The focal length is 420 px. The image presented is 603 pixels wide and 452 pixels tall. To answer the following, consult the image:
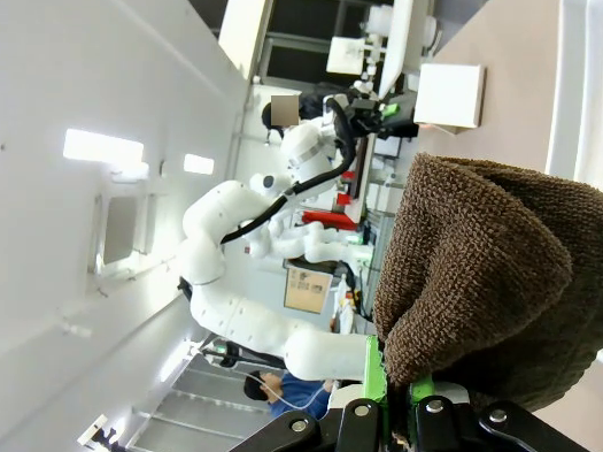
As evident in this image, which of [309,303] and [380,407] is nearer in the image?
[380,407]

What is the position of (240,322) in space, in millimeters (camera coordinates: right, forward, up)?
(-129, 862, -203)

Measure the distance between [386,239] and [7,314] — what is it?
82.28 inches

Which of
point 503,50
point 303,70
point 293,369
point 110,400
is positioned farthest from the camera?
point 303,70

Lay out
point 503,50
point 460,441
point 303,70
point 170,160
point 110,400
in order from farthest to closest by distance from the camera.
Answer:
point 303,70, point 170,160, point 110,400, point 503,50, point 460,441

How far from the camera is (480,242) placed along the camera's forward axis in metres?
0.09

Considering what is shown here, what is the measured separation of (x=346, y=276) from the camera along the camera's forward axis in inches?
110.99

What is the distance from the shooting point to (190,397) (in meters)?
4.28

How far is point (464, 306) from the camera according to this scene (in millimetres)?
95

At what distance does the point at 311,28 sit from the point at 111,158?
4.04 m

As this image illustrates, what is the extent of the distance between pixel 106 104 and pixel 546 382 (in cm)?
290.9

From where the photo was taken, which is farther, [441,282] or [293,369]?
[293,369]

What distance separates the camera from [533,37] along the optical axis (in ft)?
1.44

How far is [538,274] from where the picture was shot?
0.09 meters

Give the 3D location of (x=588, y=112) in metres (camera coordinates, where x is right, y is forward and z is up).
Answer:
(0.262, 0.312, 0.107)

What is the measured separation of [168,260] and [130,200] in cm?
118.1

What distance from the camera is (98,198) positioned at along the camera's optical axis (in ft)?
8.68

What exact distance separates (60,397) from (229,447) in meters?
1.79

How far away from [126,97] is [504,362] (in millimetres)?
3139

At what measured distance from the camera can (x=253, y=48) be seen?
5425mm

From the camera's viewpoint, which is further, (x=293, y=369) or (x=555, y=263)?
(x=293, y=369)

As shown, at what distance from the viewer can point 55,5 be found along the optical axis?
170.6 centimetres

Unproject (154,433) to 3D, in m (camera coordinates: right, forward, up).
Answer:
(-1.415, 3.494, -1.952)
